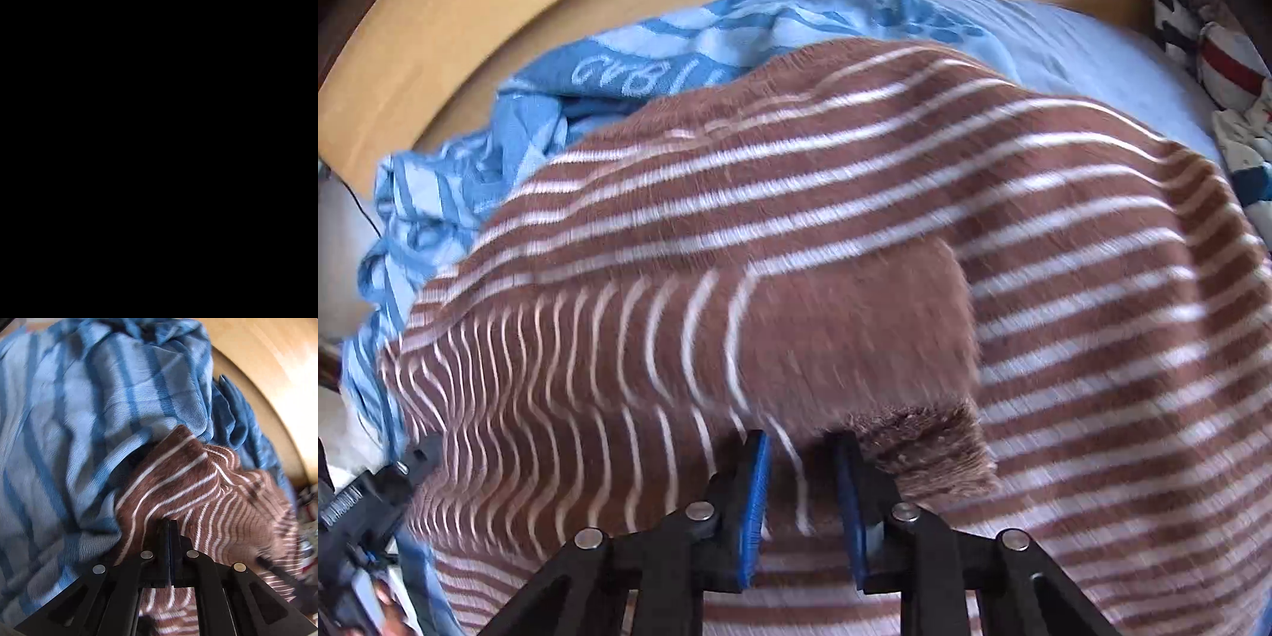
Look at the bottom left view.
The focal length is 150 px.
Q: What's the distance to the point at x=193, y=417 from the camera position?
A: 0.173 m
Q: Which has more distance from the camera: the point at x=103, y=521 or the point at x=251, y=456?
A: the point at x=251, y=456
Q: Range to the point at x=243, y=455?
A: 0.277 m
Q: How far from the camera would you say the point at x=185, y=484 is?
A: 0.110 m
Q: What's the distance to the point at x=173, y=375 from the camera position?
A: 0.173 m
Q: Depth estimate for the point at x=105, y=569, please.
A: 0.062 m
